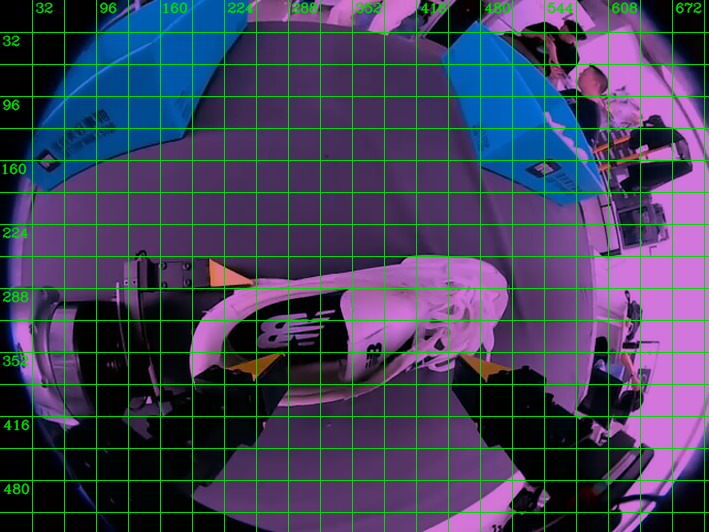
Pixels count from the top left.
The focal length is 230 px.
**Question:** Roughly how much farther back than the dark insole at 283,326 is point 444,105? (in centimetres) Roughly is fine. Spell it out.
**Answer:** fourteen centimetres

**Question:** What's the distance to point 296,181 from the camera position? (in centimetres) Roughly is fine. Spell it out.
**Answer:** twenty-one centimetres

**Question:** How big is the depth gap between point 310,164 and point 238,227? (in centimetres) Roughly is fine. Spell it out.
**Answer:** three centimetres

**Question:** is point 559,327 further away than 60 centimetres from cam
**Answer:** no

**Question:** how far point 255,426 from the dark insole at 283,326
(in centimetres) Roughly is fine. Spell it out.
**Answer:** nine centimetres

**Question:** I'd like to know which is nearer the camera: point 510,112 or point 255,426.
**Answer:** point 255,426

